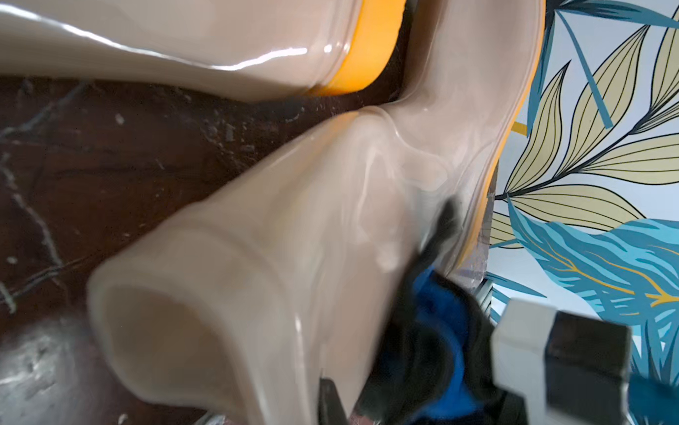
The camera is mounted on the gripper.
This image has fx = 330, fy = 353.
The distance between the lens and point <48, 333> is 0.095 m.
Point <48, 333> and point <507, 36> are 0.271 m apart.
A straight line from point <122, 219> to point <359, 45> would be 0.101 m long.
Between point <672, 224> and point <507, 36>, the one lying at greater depth is point <672, 224>.
In the comparison between point <233, 140> and point <122, 219>, the closer to the camera is point <122, 219>.
